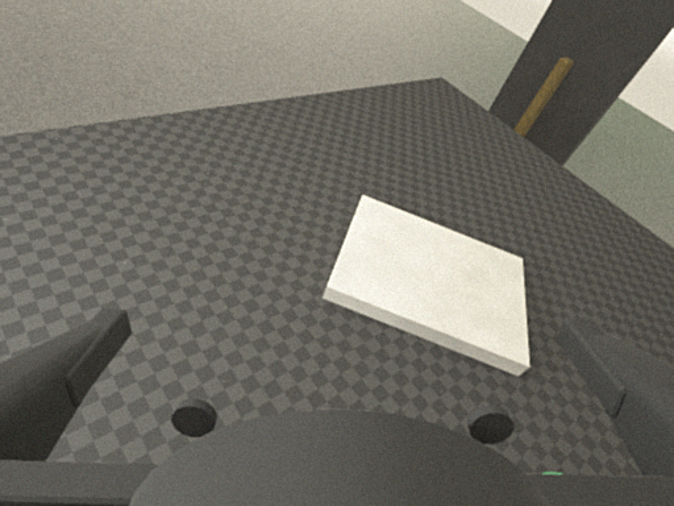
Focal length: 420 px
- Is pixel <279, 291> farther from the camera than pixel <419, 208>, or is it the other way around?
= pixel <419, 208>
- Is pixel <600, 42> farther from the camera than the box near <433, 285>, or is it the other way around?
= pixel <600, 42>
- Is pixel <237, 295> farther from the camera than pixel <302, 144>, or is it the other way around?
= pixel <302, 144>
- How far into the scene is pixel <244, 323>, counting from the camera? Give it in millimeters. Just the number.
= 392
- camera to pixel <327, 401> distance pls
Give it in millimeters. Just the number.
= 364
- If you stretched a string from pixel <279, 291> straight to the box near <433, 285>, how long would it be? Give it in millimeters. Just the number.
= 167
